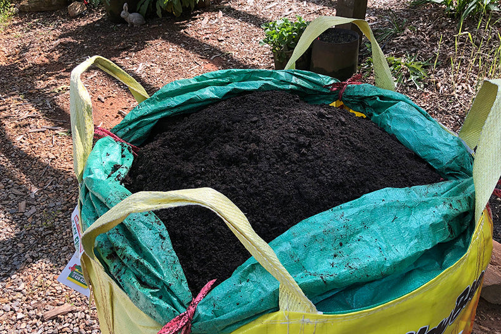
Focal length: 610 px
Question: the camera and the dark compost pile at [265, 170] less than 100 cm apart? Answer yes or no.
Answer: no

